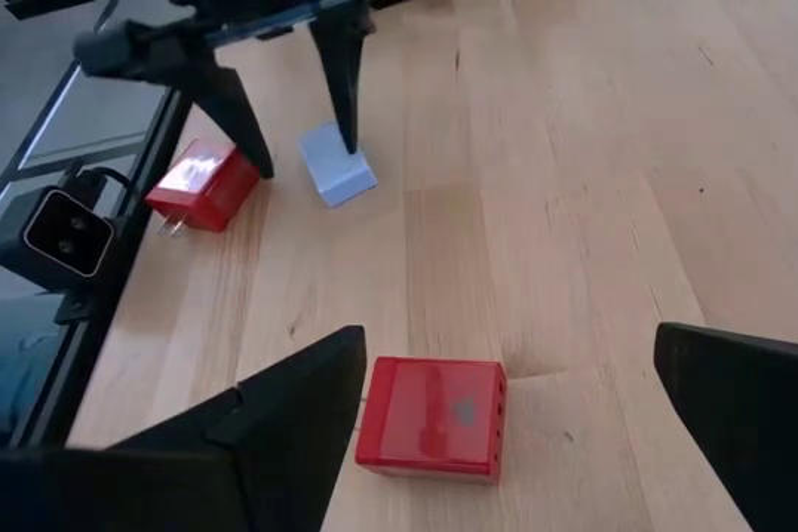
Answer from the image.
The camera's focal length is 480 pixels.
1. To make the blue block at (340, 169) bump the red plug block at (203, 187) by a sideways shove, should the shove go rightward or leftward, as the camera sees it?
Leftward.
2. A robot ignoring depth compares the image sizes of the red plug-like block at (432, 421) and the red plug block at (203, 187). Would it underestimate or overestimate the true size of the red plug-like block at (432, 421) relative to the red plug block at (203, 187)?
Overestimate.
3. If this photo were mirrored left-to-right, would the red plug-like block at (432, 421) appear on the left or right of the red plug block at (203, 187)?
Left.
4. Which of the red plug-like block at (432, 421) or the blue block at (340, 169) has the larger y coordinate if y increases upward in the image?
The blue block.
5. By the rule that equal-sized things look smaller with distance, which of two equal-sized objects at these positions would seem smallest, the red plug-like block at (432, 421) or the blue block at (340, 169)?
The blue block.
